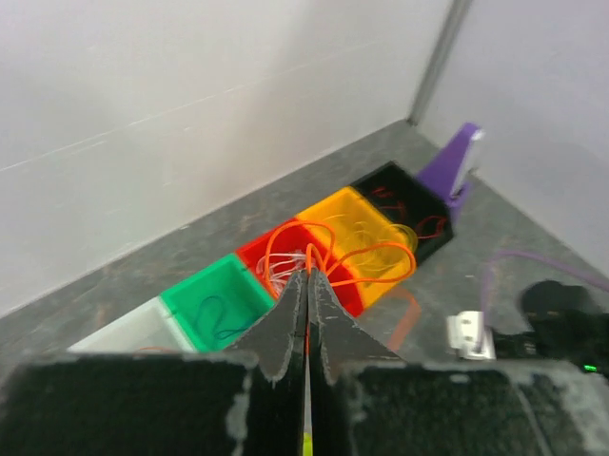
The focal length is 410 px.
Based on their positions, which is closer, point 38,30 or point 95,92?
point 38,30

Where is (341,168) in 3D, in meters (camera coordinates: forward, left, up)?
(0.866, -0.077, 0.125)

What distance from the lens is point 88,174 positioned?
1.766ft

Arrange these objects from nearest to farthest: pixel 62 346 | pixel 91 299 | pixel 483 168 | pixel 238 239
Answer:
pixel 62 346 → pixel 91 299 → pixel 238 239 → pixel 483 168

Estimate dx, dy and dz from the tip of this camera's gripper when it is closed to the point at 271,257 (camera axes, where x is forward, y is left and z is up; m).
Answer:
(0.505, 0.053, -0.028)

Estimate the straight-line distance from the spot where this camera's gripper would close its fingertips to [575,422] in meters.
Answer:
0.121

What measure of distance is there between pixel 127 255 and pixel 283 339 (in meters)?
0.660

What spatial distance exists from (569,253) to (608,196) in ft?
0.419

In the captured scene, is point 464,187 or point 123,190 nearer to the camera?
point 123,190

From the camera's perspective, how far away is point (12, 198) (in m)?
0.491

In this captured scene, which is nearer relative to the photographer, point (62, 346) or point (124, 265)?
point (62, 346)

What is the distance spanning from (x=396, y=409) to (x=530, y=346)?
0.545 m

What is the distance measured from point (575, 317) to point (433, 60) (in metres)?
0.659

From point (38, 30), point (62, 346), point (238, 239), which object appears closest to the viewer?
point (38, 30)

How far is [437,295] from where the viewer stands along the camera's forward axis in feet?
2.302

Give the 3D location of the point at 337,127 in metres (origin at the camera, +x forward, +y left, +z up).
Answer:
(0.843, -0.068, 0.206)

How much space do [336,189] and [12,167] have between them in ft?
1.755

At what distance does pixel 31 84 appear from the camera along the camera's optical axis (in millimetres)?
423

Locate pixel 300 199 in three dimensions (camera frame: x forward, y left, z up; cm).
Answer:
(79.9, 0.8, 5.4)

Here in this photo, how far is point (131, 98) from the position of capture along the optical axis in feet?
1.659

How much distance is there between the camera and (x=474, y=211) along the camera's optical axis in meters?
0.836

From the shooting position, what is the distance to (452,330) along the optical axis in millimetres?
477

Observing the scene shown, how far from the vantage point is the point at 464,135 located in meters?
0.667

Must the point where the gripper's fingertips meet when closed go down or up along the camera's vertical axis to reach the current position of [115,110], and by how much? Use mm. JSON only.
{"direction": "up", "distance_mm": 163}

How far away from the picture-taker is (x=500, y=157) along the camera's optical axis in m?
0.892

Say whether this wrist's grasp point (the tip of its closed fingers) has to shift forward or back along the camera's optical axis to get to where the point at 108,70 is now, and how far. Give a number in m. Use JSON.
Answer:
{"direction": "forward", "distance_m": 0.317}

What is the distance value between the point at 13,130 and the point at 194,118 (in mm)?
221
